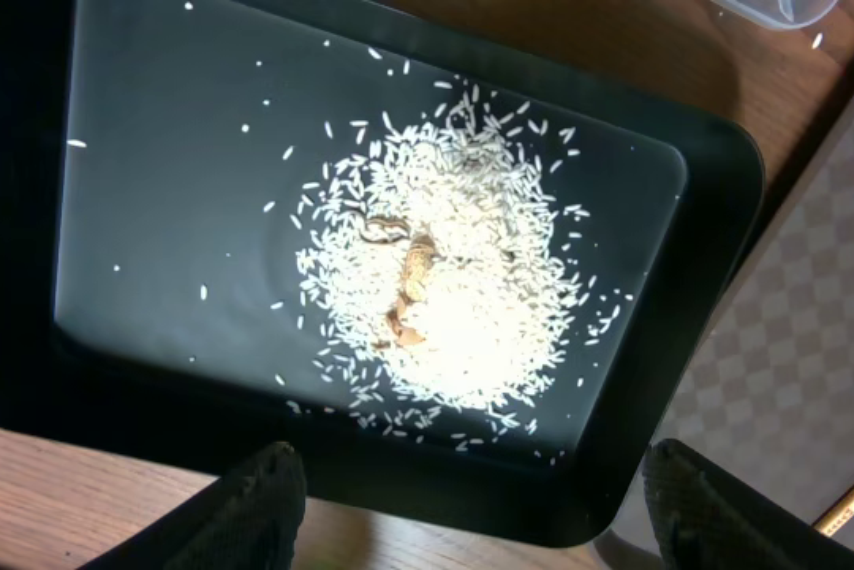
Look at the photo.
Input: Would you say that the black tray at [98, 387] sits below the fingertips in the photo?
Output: No.
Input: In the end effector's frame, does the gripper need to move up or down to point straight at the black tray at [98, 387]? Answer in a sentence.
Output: Move the gripper down.
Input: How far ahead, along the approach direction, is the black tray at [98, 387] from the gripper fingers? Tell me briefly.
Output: About 11.4 centimeters, forward only.
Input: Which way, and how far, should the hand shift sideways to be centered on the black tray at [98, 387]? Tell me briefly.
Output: Something like 16.6 centimeters left.
